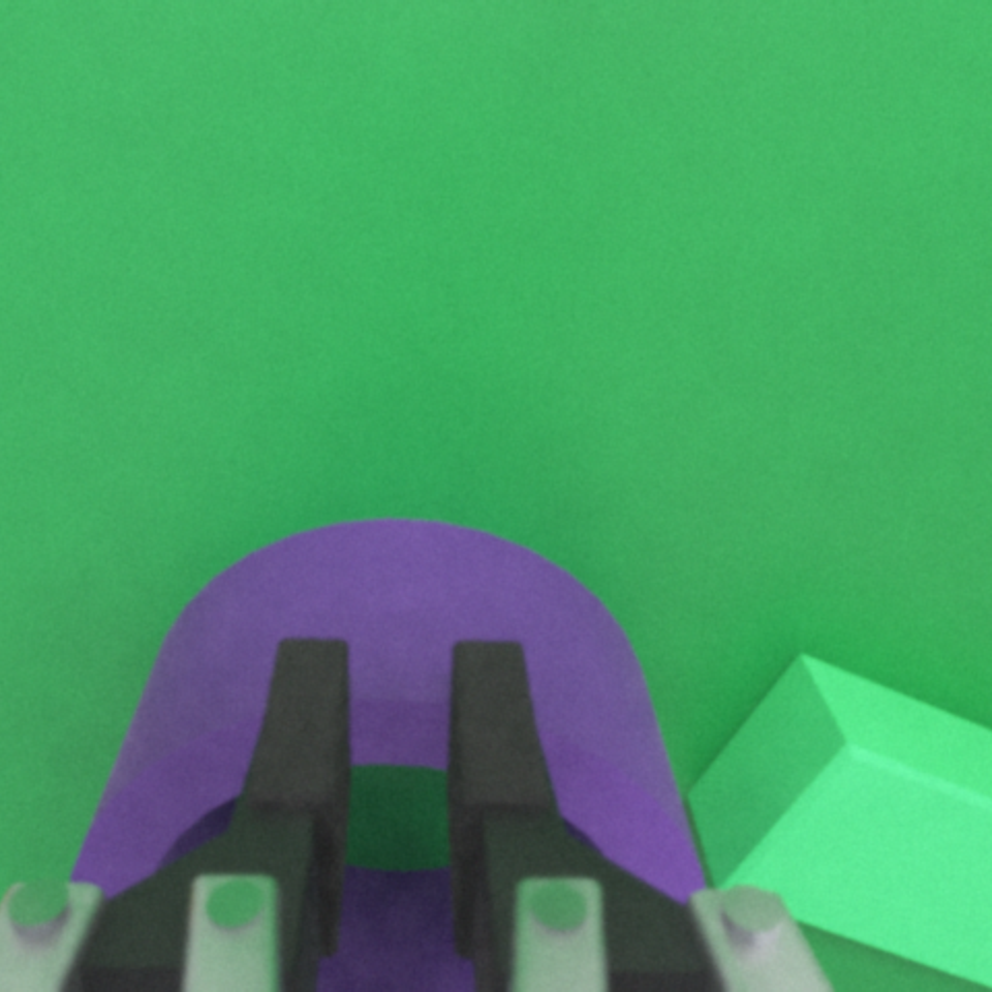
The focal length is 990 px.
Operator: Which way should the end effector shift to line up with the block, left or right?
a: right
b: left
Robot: a
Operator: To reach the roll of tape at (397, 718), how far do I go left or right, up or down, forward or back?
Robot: left 0.0 centimetres, down 1.1 centimetres, forward 1.2 centimetres
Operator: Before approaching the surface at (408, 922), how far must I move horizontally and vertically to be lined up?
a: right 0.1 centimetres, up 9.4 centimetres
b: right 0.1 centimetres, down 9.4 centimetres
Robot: b
